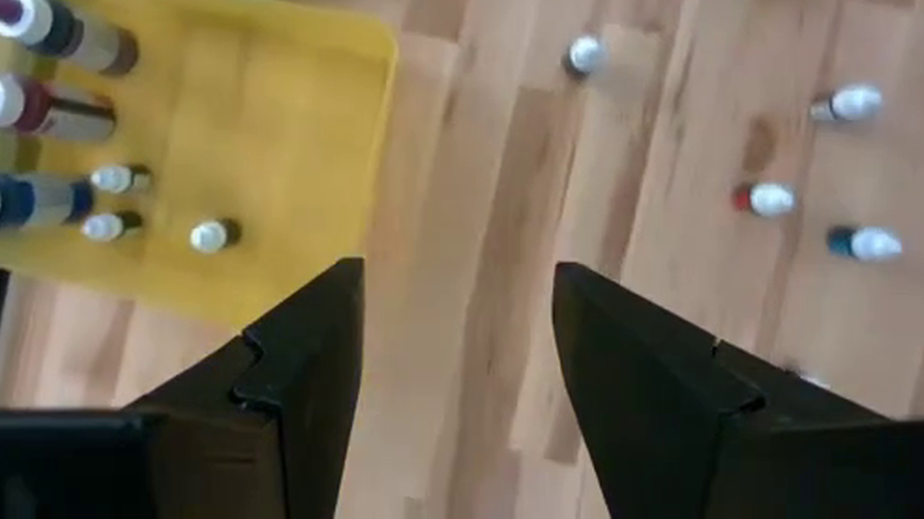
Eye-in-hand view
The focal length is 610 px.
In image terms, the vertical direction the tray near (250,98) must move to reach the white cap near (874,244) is down.
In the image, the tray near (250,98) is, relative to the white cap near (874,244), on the left.
